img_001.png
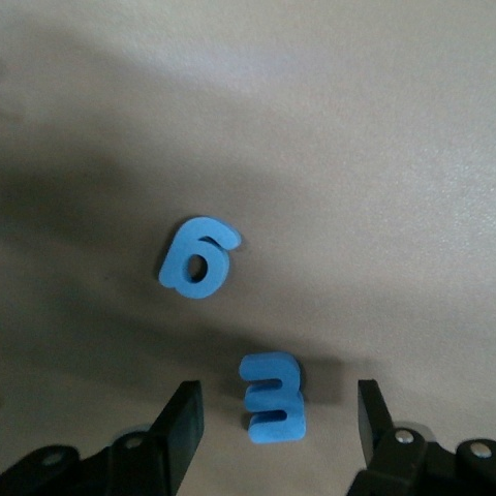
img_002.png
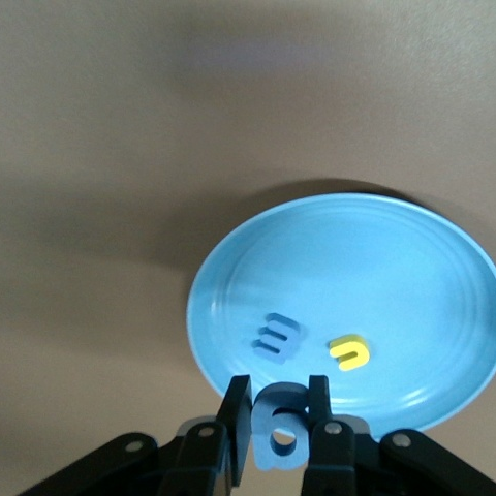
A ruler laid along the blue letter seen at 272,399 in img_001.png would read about 0.04 meters.
